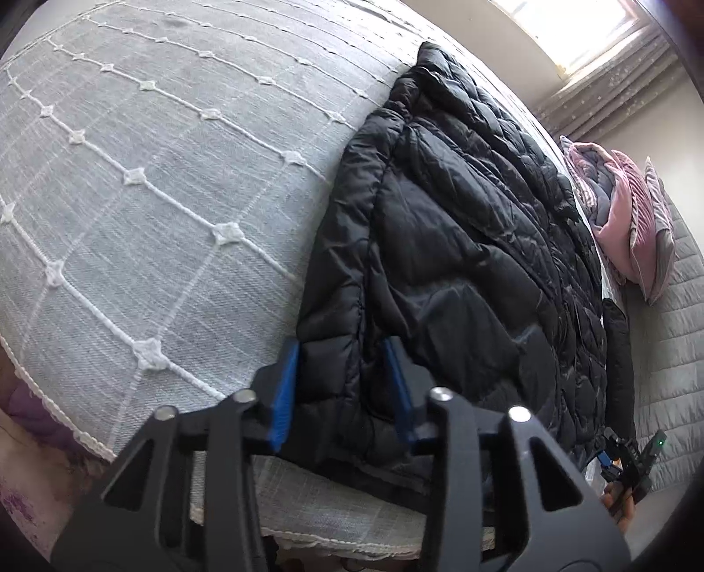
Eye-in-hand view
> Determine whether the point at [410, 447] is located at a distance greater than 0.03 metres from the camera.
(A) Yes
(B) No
(A) Yes
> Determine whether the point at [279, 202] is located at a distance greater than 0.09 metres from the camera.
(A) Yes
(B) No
(A) Yes
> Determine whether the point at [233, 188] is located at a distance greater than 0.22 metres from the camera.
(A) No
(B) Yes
(A) No
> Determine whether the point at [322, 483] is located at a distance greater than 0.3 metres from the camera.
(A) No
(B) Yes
(A) No
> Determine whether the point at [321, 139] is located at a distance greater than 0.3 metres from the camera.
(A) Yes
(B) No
(B) No
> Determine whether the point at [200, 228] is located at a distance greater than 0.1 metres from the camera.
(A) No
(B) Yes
(B) Yes
